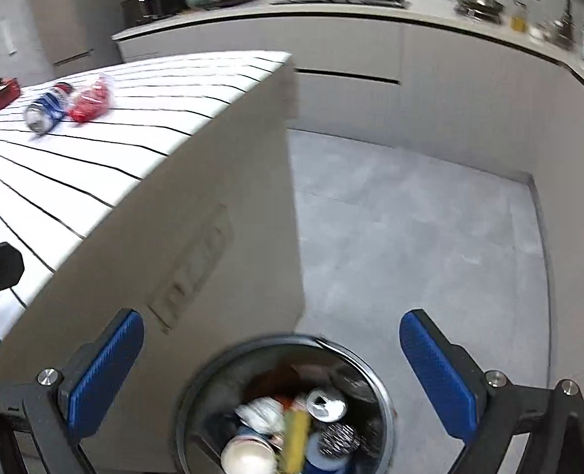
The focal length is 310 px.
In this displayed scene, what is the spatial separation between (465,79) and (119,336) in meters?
1.625

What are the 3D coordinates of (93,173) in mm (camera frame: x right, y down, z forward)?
(-203, -65, 266)

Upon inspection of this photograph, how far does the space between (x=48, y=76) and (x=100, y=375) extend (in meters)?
3.532

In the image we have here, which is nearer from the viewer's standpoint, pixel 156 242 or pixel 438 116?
pixel 156 242

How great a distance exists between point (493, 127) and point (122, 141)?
1649 mm

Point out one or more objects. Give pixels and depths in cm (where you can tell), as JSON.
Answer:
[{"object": "red box", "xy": [0, 93]}, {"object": "can", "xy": [48, 113], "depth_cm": 35.8}]

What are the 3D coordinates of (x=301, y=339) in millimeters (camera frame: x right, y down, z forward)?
(12, 119, 343)

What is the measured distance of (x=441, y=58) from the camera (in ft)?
3.817

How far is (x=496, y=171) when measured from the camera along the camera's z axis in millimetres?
1454

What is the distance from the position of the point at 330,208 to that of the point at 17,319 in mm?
1340

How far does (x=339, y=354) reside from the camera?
0.329 meters

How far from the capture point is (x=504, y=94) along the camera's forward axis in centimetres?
112.7

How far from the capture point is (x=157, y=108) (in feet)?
1.152

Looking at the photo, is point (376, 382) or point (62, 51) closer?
point (376, 382)

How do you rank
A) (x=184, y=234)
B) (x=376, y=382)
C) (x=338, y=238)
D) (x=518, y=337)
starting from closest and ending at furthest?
(x=376, y=382) < (x=184, y=234) < (x=518, y=337) < (x=338, y=238)

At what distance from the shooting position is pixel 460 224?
4.225 ft

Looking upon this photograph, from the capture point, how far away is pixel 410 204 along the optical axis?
1.400 m

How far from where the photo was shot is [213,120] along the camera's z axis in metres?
0.335
